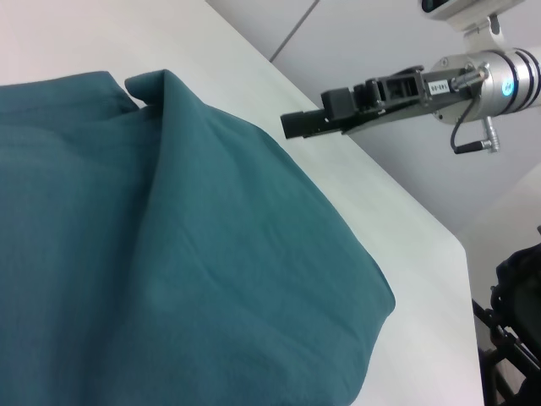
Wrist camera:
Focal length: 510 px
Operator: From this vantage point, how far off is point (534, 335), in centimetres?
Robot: 187.3
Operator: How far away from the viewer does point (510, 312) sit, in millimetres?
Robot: 1948
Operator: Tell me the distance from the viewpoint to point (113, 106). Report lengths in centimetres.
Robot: 34.6
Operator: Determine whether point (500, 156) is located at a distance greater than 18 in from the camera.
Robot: Yep
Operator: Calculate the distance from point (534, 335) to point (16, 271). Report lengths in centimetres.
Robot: 202.5
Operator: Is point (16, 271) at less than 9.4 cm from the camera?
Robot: Nope
